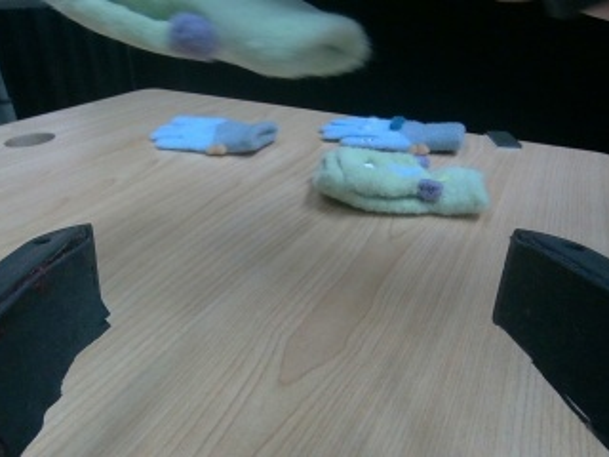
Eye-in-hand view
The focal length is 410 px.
**Question:** Suppose a light puff of air blows the blue shark-face glove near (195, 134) slightly toward the camera's right. Do the blue shark-face glove and the green mitten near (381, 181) end up further apart or closer together?
**Answer:** closer together

**Question:** If a flash went off at the camera, which object would its light reach first, the blue shark-face glove or the green mitten?
**Answer:** the green mitten

**Question:** Suppose the robot is aiming for the green mitten but is positioned above the blue shark-face glove by mistake. To fix this, should it move left or right?
**Answer:** right

